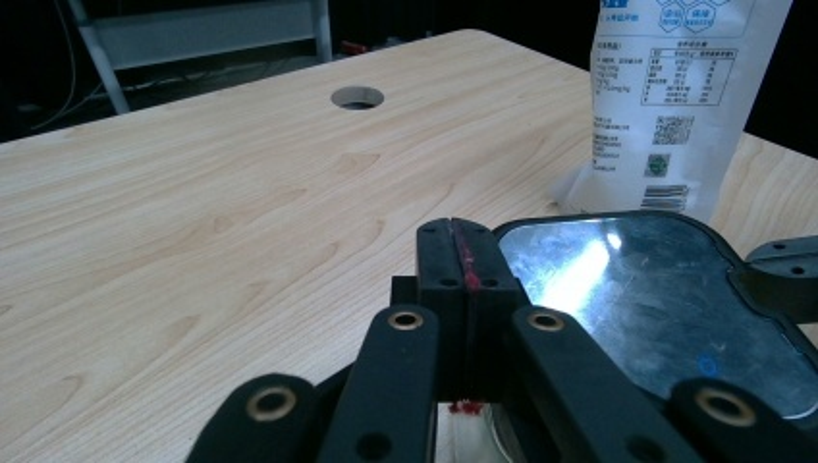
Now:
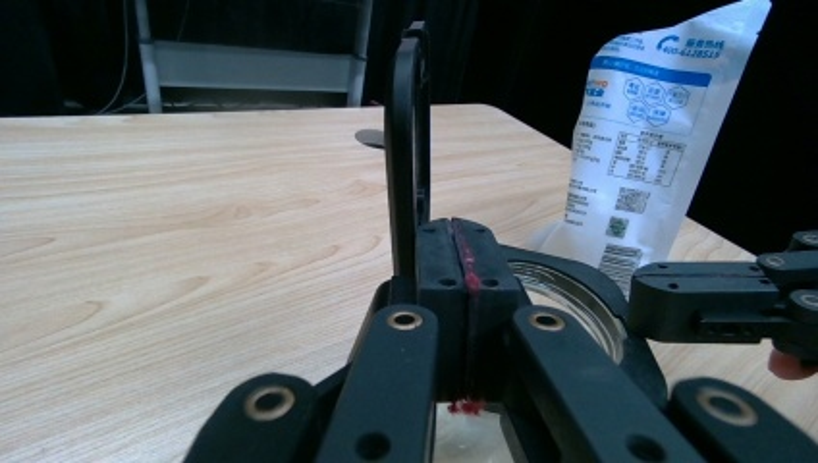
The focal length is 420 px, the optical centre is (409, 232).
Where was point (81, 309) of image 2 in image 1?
[60, 389]
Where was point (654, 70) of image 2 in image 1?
out of view
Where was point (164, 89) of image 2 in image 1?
[121, 73]
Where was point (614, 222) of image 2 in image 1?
[653, 160]
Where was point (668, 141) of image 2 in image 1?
[714, 49]
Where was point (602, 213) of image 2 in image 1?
[638, 151]
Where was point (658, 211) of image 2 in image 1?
[706, 137]
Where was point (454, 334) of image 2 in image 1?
on the gripper
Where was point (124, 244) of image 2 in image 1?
[94, 294]
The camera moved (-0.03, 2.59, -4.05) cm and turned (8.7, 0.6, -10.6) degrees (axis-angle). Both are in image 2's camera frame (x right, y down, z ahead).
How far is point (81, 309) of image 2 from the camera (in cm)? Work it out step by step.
Same point in image 1: (60, 389)
Lens distortion: small
With the camera's turn undone = (60, 389) rotated by (-8.7, -0.6, 10.6) degrees = (0, 394)
Disparity in y = 394 − 309 = 85 px
Pixels from centre = 394 − 232 = 162 px
Depth = (focal length × move down − pixels from centre × move ahead) / disparity = (420 × 2.59 − 162 × (-4.05)) / 85 = (1087.8 − (-656.1)) / 85 = 1743.9 / 85 = 20.5 cm
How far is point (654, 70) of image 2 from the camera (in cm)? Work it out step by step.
Same point in image 1: out of view, so can't triangulate
Estimated depth ≈ 24.2 cm
